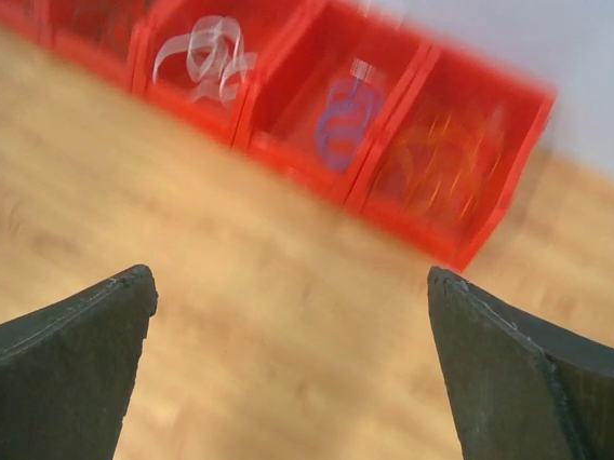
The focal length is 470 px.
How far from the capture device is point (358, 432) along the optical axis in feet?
1.285

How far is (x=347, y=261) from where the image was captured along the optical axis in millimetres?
442

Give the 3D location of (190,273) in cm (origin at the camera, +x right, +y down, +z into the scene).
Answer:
(-10.8, 4.1, 43.5)

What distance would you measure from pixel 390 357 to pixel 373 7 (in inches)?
13.02

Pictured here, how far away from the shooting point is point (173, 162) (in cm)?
47.3

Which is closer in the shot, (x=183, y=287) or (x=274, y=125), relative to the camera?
(x=183, y=287)

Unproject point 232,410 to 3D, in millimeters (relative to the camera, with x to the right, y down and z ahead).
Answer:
(-63, 154, 396)

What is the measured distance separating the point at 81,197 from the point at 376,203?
0.950ft

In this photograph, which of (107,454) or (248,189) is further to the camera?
(248,189)

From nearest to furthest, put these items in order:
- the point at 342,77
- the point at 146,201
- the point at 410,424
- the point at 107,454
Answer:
the point at 107,454, the point at 410,424, the point at 146,201, the point at 342,77

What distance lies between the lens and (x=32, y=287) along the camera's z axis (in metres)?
0.428

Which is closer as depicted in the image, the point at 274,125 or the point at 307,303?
the point at 307,303

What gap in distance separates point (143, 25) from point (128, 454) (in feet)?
1.252

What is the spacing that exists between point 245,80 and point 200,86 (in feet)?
0.332

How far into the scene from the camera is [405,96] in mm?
409

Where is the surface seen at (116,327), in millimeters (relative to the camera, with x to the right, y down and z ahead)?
(-48, 25, 117)

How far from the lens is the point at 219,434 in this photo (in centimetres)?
38.9

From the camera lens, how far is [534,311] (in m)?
0.427

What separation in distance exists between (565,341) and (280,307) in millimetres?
353

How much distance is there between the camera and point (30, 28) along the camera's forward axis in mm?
474

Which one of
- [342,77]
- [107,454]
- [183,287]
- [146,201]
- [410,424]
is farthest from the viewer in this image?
[342,77]

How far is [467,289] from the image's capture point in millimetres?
117

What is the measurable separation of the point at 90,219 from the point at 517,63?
16.85 inches
